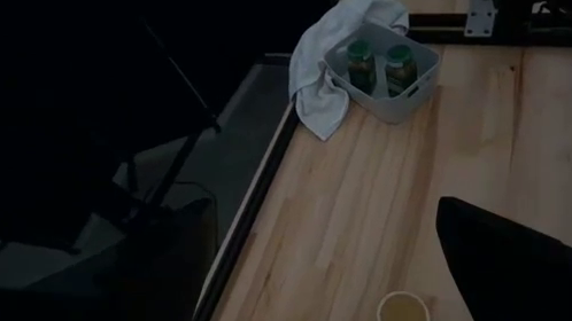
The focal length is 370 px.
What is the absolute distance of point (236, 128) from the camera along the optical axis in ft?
6.722

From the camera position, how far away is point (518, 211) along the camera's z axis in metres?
0.542

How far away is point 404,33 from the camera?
29.91 inches

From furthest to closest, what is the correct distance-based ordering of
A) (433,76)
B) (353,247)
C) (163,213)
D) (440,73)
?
1. (163,213)
2. (440,73)
3. (433,76)
4. (353,247)

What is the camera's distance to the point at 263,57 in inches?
90.50

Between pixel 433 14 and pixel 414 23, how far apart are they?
0.152 feet

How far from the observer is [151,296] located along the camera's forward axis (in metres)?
0.071

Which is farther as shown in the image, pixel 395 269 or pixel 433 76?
pixel 433 76

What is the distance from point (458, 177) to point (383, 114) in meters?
0.175

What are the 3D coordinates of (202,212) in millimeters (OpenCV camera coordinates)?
(-21, 14, 97)

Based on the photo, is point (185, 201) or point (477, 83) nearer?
point (477, 83)

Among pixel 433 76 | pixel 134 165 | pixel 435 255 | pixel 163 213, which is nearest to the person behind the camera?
pixel 435 255

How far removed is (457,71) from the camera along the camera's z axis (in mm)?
719

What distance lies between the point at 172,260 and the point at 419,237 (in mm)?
547

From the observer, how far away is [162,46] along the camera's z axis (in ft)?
5.381

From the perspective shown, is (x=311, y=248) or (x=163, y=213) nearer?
(x=311, y=248)

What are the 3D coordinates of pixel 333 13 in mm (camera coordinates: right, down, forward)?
(102, -316, 784)

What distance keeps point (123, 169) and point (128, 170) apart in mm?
26

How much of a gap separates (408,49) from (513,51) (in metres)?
0.241

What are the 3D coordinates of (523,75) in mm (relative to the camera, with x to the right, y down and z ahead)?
(439, -158, 667)

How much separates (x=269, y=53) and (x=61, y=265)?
1.617 metres

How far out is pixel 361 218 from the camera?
615 mm

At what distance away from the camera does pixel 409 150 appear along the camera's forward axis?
656mm
